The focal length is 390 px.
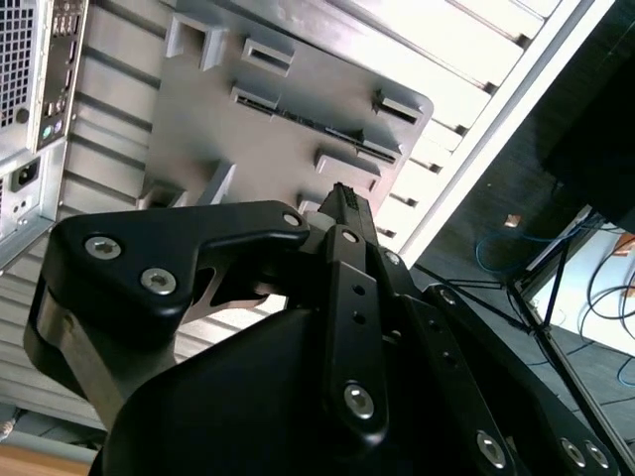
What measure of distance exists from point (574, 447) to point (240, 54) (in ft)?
1.02

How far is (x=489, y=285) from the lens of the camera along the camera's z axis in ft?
4.46

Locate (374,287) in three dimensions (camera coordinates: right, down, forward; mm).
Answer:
(15, 13, 101)

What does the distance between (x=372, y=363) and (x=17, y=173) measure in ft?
1.15

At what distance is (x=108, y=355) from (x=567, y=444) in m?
0.09

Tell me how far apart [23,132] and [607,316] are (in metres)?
1.71

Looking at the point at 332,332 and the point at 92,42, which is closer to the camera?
the point at 332,332

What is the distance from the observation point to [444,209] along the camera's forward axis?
0.38 m

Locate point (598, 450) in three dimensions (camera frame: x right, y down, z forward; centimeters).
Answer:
(6.1, 4.6, 8.3)

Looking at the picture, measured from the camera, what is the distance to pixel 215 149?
0.35 metres

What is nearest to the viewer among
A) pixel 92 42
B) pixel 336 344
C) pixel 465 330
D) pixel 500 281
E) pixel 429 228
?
pixel 336 344

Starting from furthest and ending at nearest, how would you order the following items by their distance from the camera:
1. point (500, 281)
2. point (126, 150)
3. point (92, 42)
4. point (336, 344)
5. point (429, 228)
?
point (500, 281), point (429, 228), point (126, 150), point (92, 42), point (336, 344)

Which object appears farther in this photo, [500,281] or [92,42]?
[500,281]

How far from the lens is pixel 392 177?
14.05 inches

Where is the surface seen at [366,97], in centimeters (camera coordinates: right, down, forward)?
(4.1, -11.2, 32.1)

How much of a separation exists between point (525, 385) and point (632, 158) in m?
1.09

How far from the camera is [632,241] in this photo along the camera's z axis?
120.8 centimetres

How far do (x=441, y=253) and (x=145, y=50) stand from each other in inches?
50.25

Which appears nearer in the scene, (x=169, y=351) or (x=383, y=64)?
(x=169, y=351)

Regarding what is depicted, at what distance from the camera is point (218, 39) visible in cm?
28.4

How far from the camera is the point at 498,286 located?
1.34 metres

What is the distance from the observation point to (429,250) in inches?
55.76

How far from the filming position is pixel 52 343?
8.5 cm
